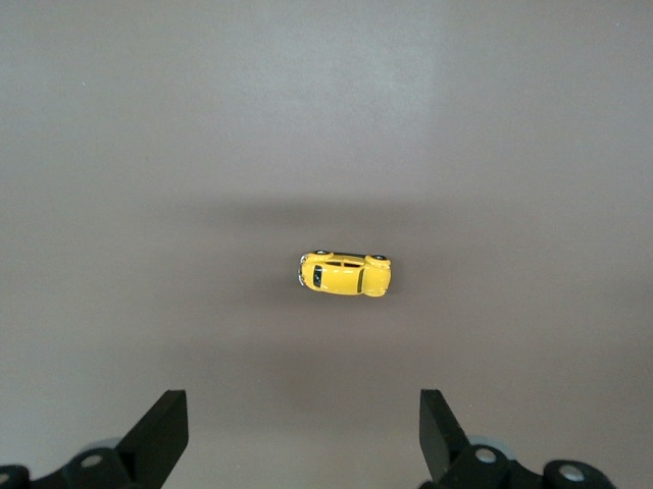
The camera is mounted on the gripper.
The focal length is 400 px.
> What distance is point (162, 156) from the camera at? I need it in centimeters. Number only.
45.2
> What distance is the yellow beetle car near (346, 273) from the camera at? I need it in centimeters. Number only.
44.9
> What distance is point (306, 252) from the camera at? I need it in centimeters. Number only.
48.0
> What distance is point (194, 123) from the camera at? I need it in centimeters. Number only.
44.2
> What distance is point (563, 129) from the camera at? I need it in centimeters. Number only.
44.0
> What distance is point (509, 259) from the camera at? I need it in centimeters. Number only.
47.9
